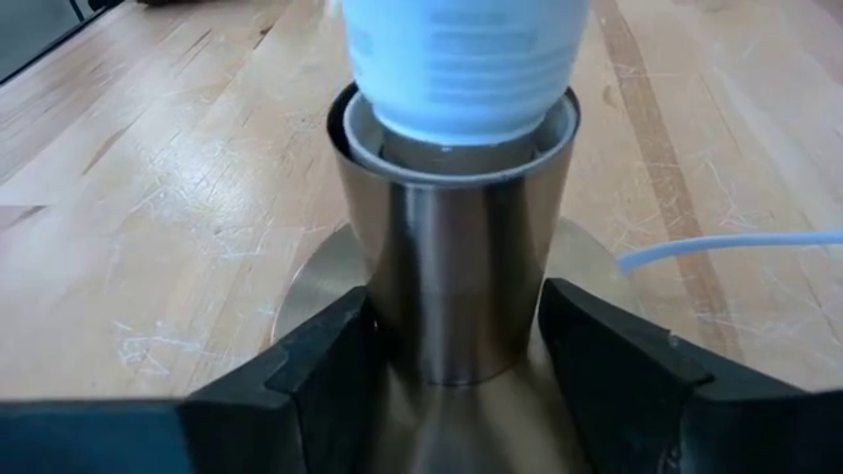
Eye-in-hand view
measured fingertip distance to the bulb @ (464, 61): 0.07 metres
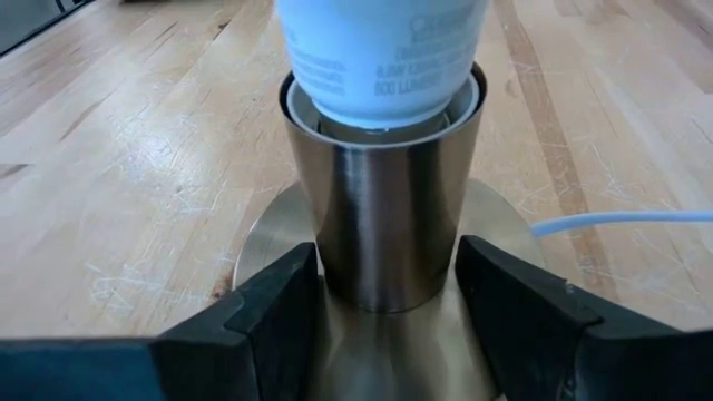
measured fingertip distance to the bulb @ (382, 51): 0.07 metres
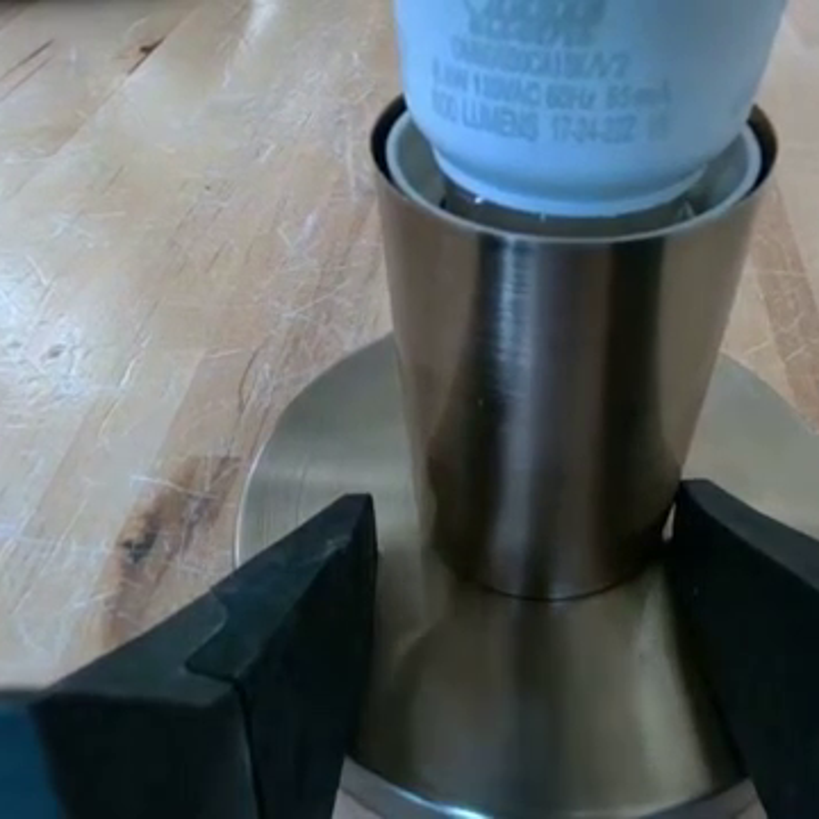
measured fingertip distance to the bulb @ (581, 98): 0.07 metres
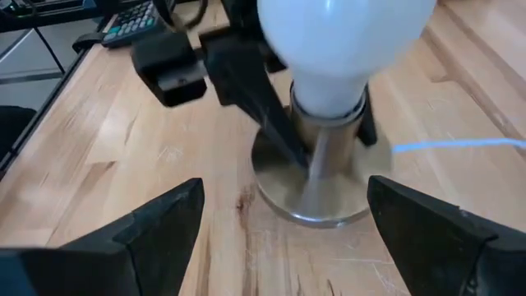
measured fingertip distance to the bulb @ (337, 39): 0.06 metres
